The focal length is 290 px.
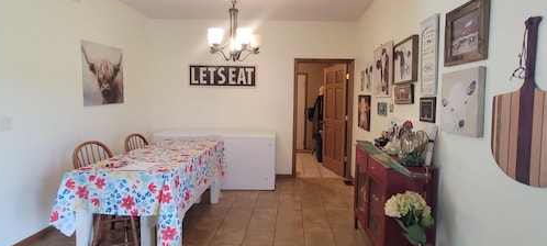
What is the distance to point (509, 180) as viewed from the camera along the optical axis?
4.48 feet

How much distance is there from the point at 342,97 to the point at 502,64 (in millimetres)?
3669

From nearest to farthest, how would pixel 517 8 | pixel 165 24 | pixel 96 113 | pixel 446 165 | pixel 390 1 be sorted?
pixel 517 8, pixel 446 165, pixel 390 1, pixel 96 113, pixel 165 24

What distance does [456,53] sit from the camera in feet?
5.91

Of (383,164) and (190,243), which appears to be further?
(190,243)

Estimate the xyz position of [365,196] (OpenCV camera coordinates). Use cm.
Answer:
(85, 67, 266)

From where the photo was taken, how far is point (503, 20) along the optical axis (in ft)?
4.57

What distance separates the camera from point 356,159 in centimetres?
304

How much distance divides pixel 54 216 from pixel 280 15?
3683 millimetres

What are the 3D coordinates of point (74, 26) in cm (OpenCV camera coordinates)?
(-216, -105, 320)

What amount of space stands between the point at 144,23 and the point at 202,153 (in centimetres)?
295

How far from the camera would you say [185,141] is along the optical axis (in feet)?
11.7

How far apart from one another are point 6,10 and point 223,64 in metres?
2.73

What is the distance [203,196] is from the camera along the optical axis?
13.3ft

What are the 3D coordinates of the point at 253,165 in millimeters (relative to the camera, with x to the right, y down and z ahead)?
(-294, 622, 4324)

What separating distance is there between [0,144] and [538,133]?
358cm

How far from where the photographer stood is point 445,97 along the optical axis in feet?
6.30

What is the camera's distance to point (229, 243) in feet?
9.08

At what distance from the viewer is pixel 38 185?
2854mm

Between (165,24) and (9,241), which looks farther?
(165,24)

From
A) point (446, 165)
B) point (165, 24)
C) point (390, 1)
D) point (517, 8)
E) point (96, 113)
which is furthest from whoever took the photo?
point (165, 24)

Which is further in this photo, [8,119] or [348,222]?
[348,222]

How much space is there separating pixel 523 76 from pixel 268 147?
3.31 m
